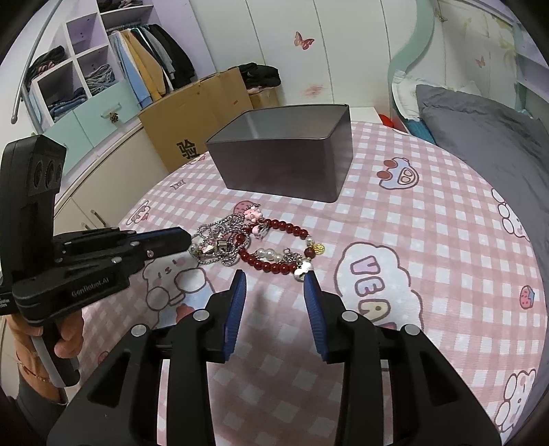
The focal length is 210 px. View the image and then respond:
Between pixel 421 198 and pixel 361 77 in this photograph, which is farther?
pixel 361 77

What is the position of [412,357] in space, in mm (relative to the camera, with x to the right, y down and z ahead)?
(47, 46, 50)

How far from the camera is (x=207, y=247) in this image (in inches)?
7.81

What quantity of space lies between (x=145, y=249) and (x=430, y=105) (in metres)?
1.174

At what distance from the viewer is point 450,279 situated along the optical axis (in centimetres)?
11.2

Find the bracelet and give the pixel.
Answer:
(274,266)

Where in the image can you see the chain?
[219, 225]

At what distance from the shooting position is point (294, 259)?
164 mm

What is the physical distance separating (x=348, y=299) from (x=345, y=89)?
4.479 ft

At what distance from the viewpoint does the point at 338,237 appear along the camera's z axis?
168mm

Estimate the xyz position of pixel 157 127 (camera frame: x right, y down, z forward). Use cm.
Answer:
(-53.8, -44.2, 80.5)

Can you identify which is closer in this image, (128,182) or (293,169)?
(293,169)

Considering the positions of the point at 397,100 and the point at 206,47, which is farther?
the point at 206,47

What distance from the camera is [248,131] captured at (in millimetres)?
200

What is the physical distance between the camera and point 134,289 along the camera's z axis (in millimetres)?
185

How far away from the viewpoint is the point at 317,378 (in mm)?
100

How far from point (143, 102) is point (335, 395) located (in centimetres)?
128.3

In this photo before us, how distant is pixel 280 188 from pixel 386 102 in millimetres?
1331

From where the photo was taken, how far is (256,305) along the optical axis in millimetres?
146
